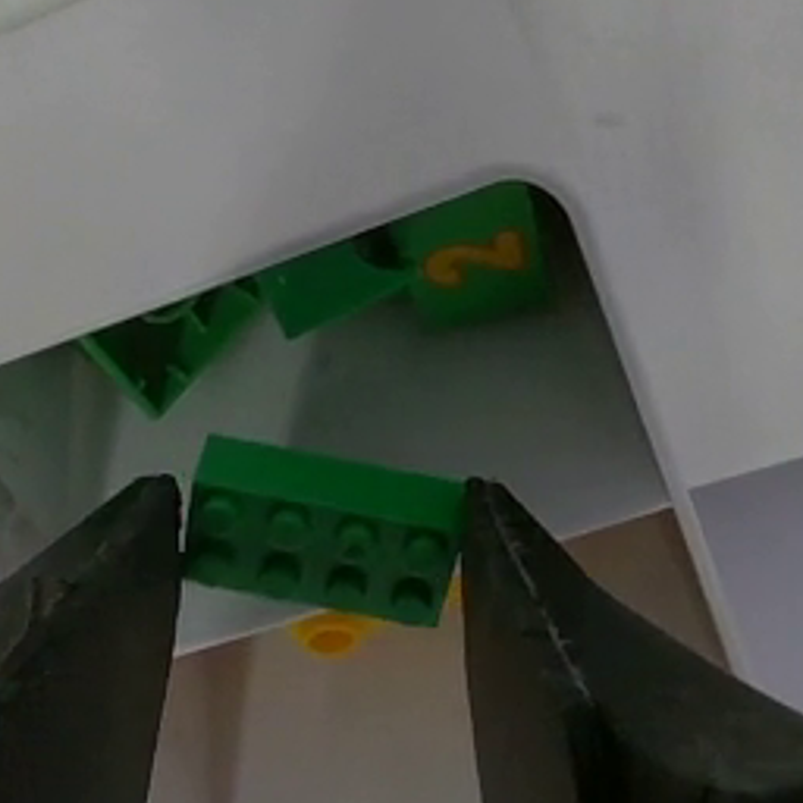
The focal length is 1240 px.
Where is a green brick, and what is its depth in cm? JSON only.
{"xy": [290, 525], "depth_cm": 14.3}
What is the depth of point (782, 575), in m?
0.357
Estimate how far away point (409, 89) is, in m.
0.153
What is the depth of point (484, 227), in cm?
16.2
